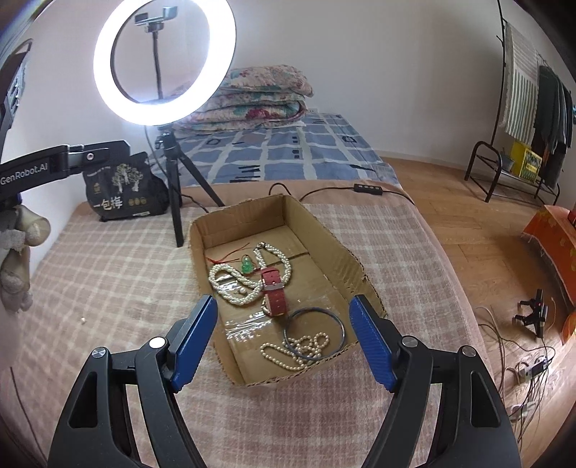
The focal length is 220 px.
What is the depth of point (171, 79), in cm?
91.8
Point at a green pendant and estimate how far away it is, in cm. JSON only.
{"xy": [247, 262], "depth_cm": 32.1}
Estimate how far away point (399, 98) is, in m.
1.17
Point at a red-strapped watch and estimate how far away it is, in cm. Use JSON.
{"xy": [274, 296], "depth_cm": 22.8}
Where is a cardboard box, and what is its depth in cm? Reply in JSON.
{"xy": [328, 275], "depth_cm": 30.0}
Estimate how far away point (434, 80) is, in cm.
99.6
